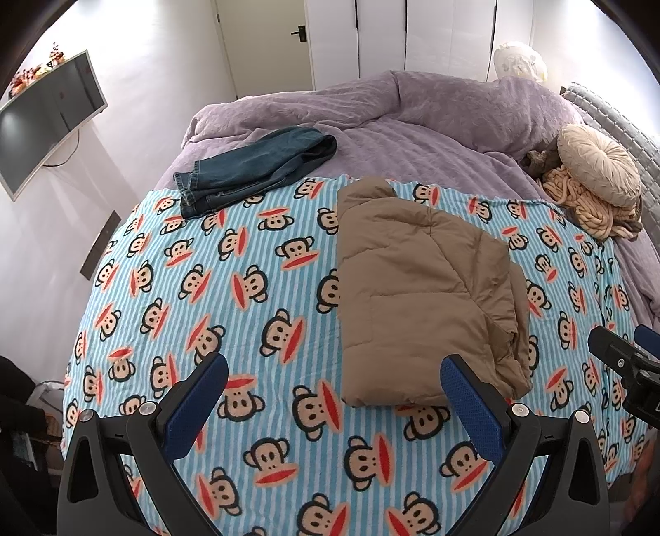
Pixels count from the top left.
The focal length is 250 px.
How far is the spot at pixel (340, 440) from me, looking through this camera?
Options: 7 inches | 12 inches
12 inches
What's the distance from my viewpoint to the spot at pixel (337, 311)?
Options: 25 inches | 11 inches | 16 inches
16 inches
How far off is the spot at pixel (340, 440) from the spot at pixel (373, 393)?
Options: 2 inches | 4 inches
4 inches
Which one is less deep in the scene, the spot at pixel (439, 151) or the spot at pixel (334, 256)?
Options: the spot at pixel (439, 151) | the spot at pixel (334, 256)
the spot at pixel (334, 256)
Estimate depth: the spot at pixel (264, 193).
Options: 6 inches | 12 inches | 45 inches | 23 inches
23 inches
